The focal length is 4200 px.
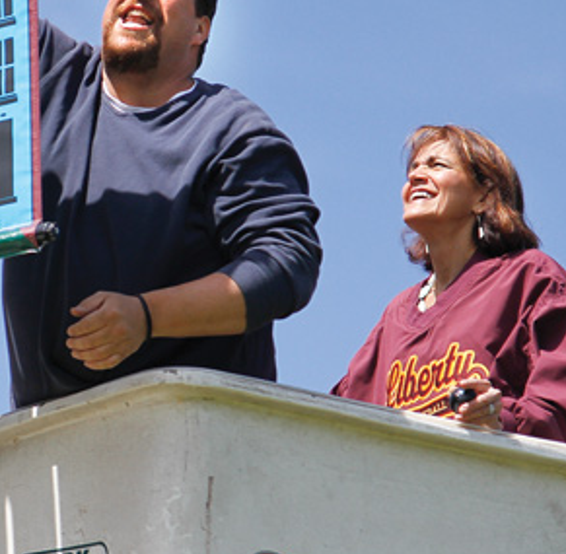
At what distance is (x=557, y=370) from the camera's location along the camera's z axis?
9.07 metres

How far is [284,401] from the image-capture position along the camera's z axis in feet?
25.0

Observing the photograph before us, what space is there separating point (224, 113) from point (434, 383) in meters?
0.91

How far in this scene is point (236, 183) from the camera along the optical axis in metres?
8.79

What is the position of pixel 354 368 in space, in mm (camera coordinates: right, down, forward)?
(177, 224, 10295)

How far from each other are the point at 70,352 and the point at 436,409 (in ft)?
3.72

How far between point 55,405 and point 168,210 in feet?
3.30

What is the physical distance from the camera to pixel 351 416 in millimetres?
7775

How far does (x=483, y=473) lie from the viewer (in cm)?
811

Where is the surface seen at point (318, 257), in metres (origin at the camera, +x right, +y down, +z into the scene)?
(0.07, -0.04, 8.77)

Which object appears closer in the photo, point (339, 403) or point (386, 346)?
point (339, 403)

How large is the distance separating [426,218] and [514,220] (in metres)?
0.25

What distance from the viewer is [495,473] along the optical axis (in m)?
8.12

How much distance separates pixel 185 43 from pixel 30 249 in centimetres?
184

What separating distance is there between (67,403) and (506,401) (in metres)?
1.48

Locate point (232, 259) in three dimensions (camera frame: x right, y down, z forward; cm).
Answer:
(-11, -4, 876)

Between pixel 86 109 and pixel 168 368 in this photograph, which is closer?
pixel 168 368

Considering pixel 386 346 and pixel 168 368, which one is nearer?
pixel 168 368

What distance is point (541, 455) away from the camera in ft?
26.9

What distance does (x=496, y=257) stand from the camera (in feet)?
33.0

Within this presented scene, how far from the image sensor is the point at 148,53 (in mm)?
9226
